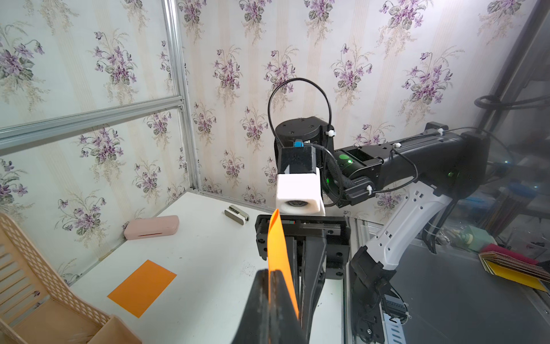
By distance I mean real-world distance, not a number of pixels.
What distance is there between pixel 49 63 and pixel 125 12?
0.856 feet

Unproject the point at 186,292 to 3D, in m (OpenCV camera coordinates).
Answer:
(-0.229, 0.310, 0.520)

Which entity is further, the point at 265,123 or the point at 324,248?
the point at 265,123

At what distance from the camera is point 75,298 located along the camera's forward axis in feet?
1.365

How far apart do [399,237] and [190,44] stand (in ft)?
2.968

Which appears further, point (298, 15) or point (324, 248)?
point (298, 15)

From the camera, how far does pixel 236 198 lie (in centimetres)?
98.1

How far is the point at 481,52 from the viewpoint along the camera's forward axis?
508 millimetres

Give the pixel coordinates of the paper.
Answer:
[276,247]

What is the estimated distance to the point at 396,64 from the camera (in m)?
0.581

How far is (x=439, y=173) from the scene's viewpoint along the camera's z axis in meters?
0.363

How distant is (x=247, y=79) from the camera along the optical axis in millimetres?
737

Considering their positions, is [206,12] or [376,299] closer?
[376,299]

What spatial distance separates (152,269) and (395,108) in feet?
2.907

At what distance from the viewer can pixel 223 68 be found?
2.455 ft

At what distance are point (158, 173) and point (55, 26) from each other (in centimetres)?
47.8

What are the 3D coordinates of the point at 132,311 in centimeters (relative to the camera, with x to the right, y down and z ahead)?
(-34.3, 32.9, 47.5)

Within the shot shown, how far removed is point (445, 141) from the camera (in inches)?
12.76
